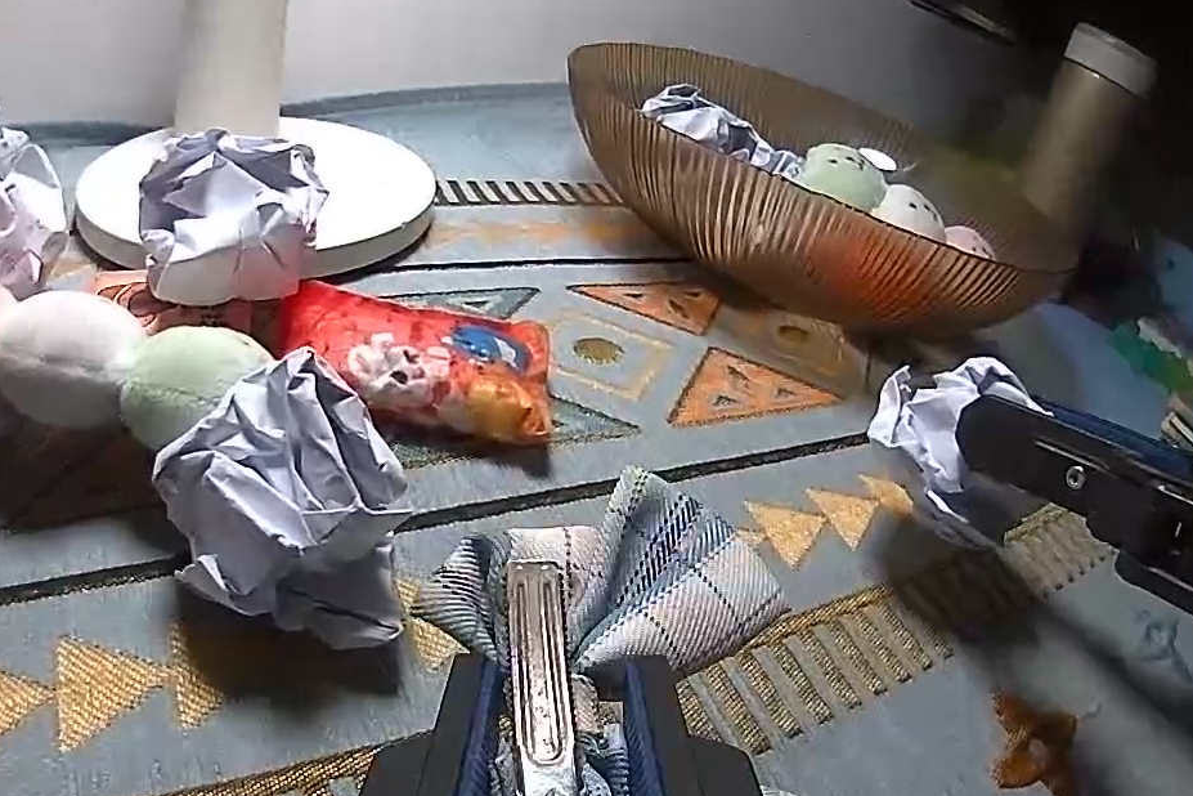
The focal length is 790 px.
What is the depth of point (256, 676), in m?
0.155
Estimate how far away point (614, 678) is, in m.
0.122
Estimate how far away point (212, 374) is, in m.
0.162
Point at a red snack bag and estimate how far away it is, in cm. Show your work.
Pixel: (467, 374)
Opposite edges: (279, 337), (546, 388)
Apparent size = sqrt((546 - 279)^2 + (388 - 337)^2) = 272 px
Physical size: about 8.0 cm
Depth = focal length * physical size / apparent size = 790 * 8.0 / 272 = 23.2 cm
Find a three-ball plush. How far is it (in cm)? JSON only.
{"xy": [66, 344], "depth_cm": 15.2}
